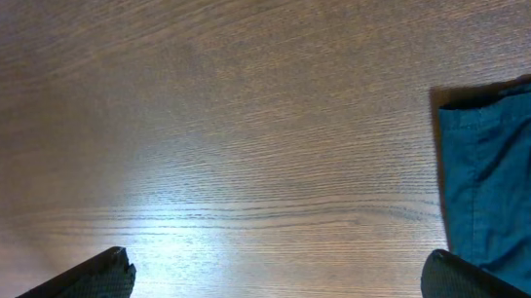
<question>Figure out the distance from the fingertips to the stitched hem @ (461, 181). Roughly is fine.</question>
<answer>It measures 0.17 m.</answer>
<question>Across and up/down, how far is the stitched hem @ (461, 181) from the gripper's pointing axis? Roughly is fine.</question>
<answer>Move the gripper 0.12 m to the right and 0.04 m down.</answer>
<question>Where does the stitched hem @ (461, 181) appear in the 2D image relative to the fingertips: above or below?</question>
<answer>The stitched hem @ (461, 181) appears above the fingertips in the 2D image.</answer>
